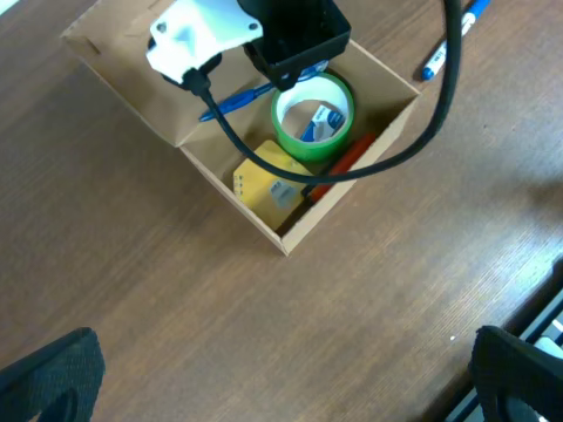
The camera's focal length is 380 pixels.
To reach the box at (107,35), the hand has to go left.
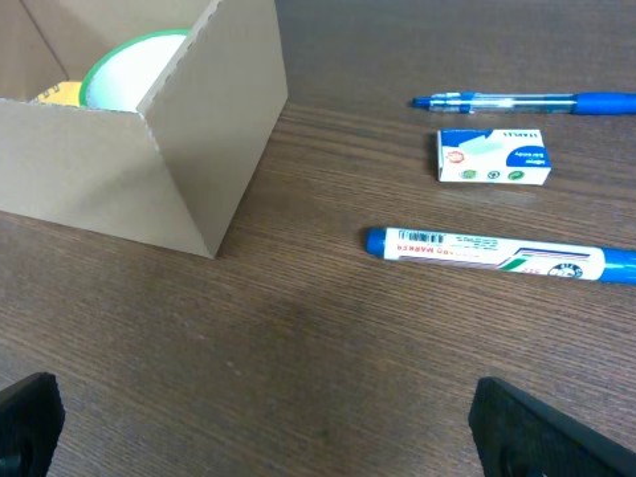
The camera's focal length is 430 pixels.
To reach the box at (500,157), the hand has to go right.
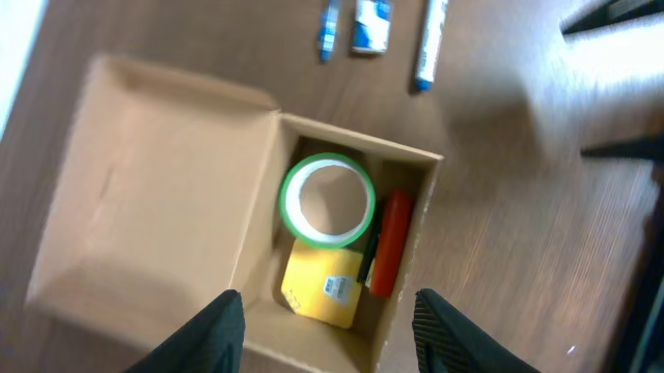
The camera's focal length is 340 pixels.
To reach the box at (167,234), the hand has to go left.
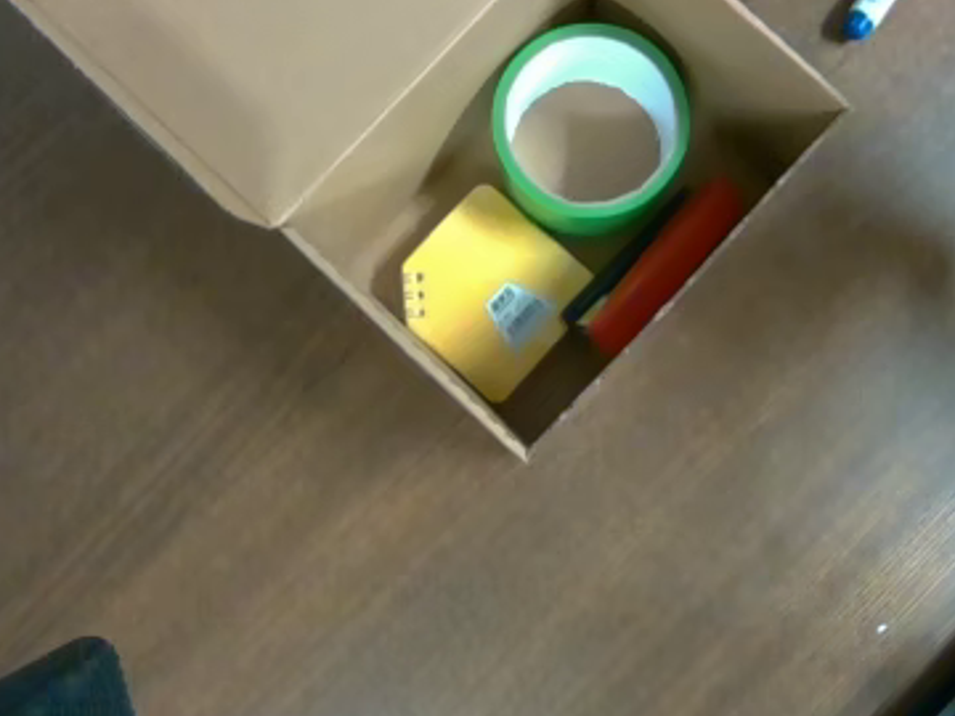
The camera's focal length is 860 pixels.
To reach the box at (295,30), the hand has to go left.
